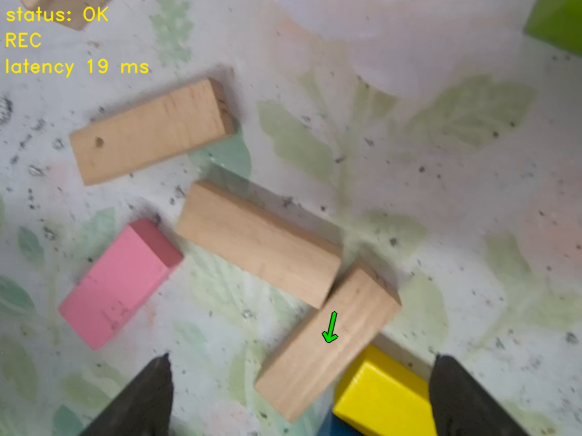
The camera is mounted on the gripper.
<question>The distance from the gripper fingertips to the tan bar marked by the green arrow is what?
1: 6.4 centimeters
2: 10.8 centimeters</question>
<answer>1</answer>
